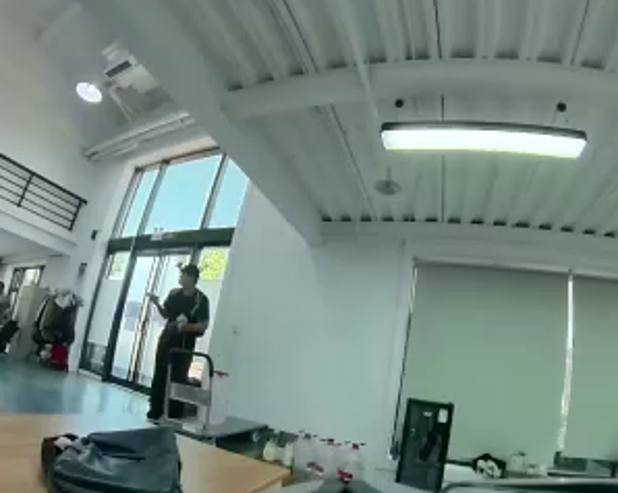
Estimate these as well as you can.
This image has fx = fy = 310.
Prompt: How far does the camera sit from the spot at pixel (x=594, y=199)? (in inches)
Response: Depth: 86in.

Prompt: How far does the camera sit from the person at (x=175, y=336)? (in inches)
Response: Depth: 117in.

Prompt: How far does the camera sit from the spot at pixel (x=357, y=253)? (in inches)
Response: Depth: 141in.

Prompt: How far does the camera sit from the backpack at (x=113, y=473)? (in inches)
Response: Depth: 23in.

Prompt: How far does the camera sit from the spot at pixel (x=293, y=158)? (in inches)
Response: Depth: 111in.

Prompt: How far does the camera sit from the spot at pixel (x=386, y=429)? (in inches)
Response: Depth: 104in.

